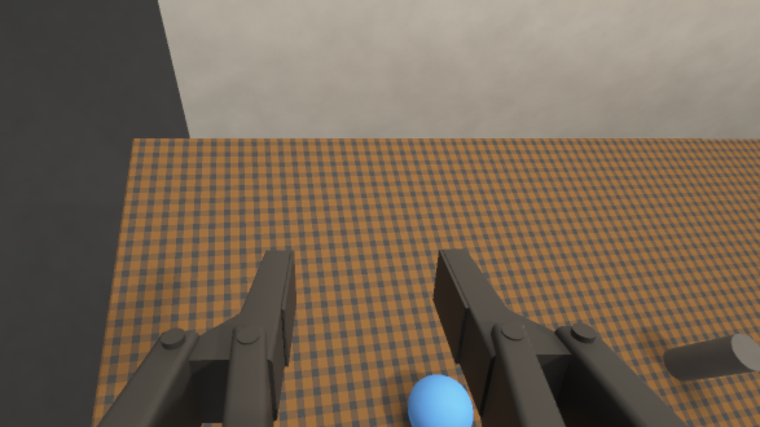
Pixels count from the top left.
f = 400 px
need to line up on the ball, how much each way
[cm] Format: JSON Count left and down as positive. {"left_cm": -5.5, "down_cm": 15.2}
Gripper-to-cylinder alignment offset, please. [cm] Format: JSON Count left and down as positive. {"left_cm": -27.3, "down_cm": 16.3}
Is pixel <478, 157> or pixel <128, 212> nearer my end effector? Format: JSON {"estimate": "pixel <128, 212>"}
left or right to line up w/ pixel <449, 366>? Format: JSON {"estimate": "right"}
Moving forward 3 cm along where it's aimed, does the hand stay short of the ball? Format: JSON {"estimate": true}
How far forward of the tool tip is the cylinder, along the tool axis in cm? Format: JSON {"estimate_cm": 11.5}
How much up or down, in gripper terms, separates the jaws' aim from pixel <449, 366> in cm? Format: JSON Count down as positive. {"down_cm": 17.2}
